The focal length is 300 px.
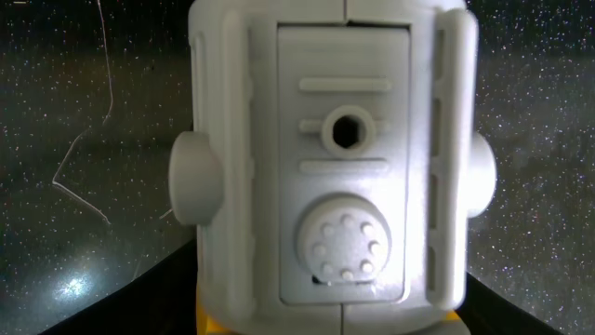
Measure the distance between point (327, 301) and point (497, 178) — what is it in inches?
3.46

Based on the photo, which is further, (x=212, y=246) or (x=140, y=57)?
(x=140, y=57)

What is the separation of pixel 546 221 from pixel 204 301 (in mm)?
125

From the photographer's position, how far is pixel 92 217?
104mm

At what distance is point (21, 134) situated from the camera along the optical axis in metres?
0.101

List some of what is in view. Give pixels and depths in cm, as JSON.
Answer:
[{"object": "white robot toy", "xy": [339, 159], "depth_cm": 5.9}]

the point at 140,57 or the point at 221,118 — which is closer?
the point at 221,118

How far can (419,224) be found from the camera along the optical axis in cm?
6.1

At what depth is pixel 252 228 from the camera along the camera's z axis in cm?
5.9

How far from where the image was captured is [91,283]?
10.4cm

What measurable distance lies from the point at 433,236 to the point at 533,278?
87 mm

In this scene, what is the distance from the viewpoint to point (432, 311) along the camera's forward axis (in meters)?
0.062

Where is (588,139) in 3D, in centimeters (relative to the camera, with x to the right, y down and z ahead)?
(11.1, -1.1, 11.2)

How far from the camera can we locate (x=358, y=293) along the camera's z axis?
0.202 ft

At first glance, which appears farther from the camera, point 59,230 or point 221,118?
point 59,230

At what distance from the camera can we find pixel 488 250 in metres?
0.112

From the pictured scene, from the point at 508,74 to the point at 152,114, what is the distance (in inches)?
5.03

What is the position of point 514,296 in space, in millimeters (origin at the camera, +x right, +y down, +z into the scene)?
(85, 49, 114)
